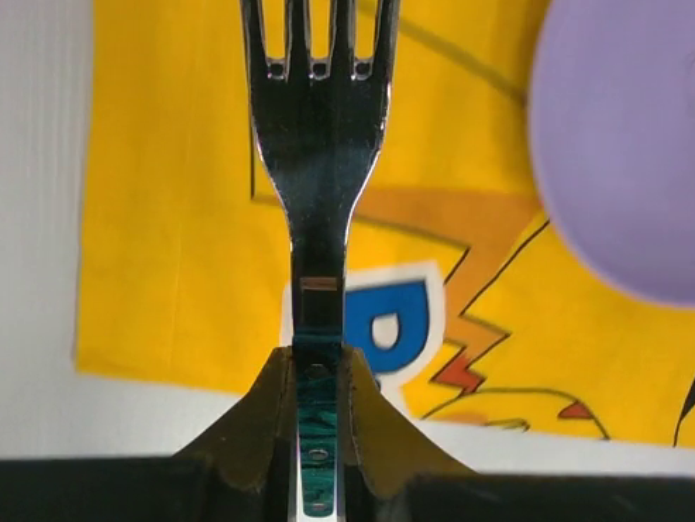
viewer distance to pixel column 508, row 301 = 28 centimetres
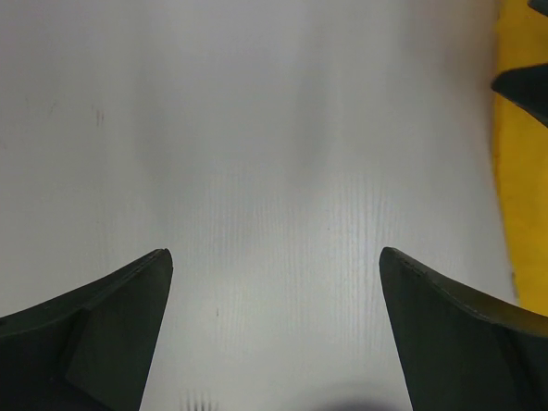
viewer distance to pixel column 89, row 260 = 31 centimetres
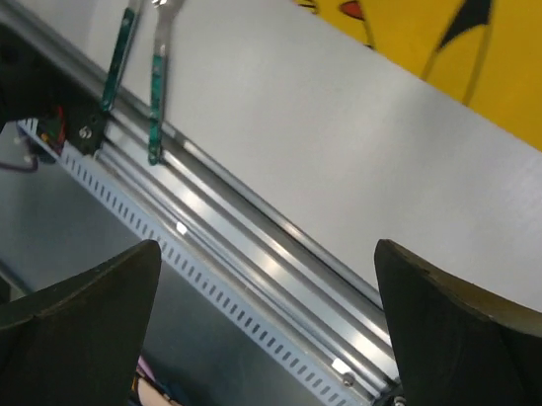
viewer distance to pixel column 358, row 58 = 29 centimetres
